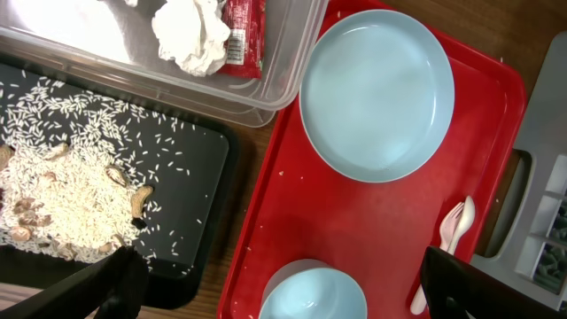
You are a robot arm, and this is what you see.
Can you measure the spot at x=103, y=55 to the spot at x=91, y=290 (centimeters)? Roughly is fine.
A straight line from the spot at x=103, y=55 to the spot at x=91, y=290 would be 27 cm long.
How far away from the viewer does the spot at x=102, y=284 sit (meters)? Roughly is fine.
From the viewpoint of this photo, the spot at x=102, y=284 is 0.07 m away.
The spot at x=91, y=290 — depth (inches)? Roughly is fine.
From the viewpoint of this photo, the spot at x=91, y=290 is 3 in away.
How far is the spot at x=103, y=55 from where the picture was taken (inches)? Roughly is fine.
The spot at x=103, y=55 appears at a camera distance of 11 in.
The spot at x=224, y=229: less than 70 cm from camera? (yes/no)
Yes
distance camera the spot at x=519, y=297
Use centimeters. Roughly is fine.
The distance between the lens and the spot at x=519, y=297 is 6 cm.
